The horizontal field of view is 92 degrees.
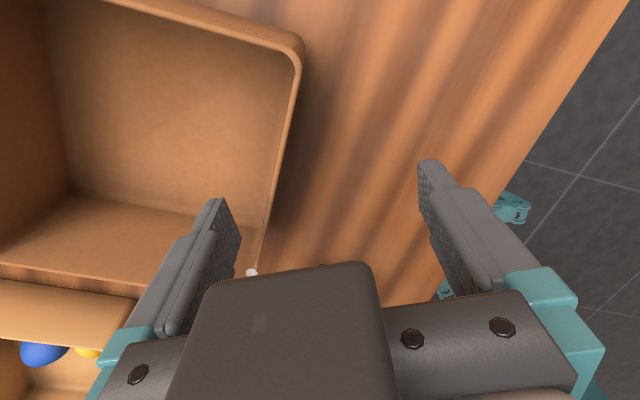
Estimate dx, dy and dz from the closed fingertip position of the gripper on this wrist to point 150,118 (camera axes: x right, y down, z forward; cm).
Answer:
(-12.4, -6.0, 6.5)

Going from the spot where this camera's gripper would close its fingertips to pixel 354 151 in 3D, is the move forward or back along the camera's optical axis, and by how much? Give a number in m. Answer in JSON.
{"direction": "forward", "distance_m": 0.085}

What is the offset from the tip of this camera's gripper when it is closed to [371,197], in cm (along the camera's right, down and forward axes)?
(4.3, -0.3, 10.8)

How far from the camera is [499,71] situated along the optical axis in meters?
0.214

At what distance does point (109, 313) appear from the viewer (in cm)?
30.1

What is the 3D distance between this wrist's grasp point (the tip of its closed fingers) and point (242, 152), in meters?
0.108

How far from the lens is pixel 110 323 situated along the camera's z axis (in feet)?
0.963

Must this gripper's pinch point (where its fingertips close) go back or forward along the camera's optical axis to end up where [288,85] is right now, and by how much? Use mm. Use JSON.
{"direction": "forward", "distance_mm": 55}

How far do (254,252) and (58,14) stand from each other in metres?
0.196

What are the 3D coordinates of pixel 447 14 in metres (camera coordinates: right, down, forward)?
(0.080, -0.117, 0.196)

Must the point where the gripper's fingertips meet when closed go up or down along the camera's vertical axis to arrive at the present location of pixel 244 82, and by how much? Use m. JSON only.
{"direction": "up", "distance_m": 0.082}

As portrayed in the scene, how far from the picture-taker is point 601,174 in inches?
43.54

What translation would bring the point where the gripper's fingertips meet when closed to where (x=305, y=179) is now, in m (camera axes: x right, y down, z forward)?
(-0.013, -0.018, 0.097)

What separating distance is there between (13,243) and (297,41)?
0.216 m

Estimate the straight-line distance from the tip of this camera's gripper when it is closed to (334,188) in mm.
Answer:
104

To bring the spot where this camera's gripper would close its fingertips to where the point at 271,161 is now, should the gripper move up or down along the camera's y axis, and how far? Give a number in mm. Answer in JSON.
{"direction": "up", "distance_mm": 31}

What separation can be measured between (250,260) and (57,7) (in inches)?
7.87

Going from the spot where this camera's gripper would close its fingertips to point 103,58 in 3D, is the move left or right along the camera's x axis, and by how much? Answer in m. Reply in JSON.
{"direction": "left", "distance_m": 0.143}

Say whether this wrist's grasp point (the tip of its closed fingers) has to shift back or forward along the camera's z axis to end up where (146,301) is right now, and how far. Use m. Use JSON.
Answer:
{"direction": "back", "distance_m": 0.056}

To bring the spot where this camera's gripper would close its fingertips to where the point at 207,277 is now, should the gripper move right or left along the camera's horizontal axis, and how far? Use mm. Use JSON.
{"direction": "left", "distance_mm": 47}
